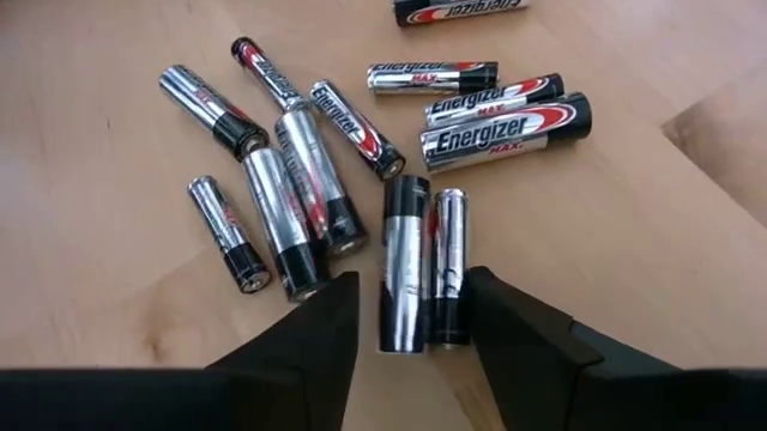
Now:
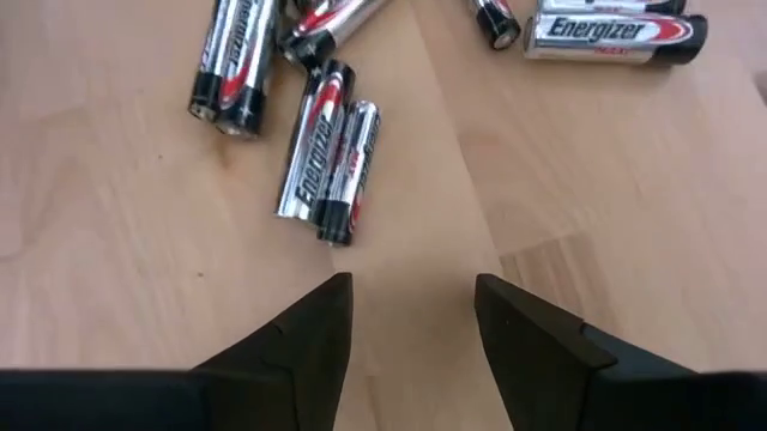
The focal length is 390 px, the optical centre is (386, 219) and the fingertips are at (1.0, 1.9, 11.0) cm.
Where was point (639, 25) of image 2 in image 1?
[522, 119]
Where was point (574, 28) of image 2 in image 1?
[460, 138]
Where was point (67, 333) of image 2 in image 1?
out of view
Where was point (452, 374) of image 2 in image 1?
out of view
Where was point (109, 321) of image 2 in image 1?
out of view
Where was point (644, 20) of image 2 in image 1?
[526, 113]
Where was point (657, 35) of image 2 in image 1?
[542, 123]
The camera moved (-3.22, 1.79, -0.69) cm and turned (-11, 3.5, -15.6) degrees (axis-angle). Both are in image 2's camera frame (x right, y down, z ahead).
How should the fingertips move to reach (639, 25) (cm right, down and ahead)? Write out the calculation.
Match in image 1: (522, 119)
Lens distortion: small
Corrected for the turn = (522, 119) rotated by (11, -3.5, 15.6) degrees = (536, 78)
Parallax in x = 536 − 639 = -103 px
Pixels from centre = 536 − 386 = 150 px
Depth = (focal length × move right − pixels from centre × move ahead) ÷ parallax = (390 × (-3.22) − 150 × (-0.69)) ÷ (-103) = (-1255.8 − (-103.5)) ÷ (-103) = -1152.3 ÷ (-103) = 11.2 cm
Right of the camera = (x − centre x) × depth ÷ focal length = (639 − 386) × 11.2 ÷ 390 = 7.3 cm
Down from the camera = (y − centre y) × depth ÷ focal length = (25 − 219) × 11.2 ÷ 390 = -5.6 cm
Offset = (right, down, depth) − fingertips = (7.3, -5.6, 11.2) − (1.0, 1.9, 11.0) = (6.3, -7.5, 0.2) cm
Between the fingers? no
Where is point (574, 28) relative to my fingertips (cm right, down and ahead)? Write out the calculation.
Match in image 1: (460, 138)
Lens distortion: small
Corrected for the turn = (460, 138) rotated by (11, -3.5, 15.6) degrees = (469, 79)
Parallax in x = 469 − 574 = -105 px
Pixels from centre = 469 − 386 = 83 px
Depth = (focal length × move right − pixels from centre × move ahead) ÷ parallax = (390 × (-3.22) − 83 × (-0.69)) ÷ (-105) = (-1255.8 − (-57.27)) ÷ (-105) = -1198.53 ÷ (-105) = 11.4 cm
Right of the camera ≈ 5.6 cm
Down from the camera ≈ -5.7 cm
Offset = (right, down, depth) − fingertips = (5.6, -5.7, 11.4) − (1.0, 1.9, 11.0) = (4.6, -7.6, 0.4) cm
Between the fingers? no
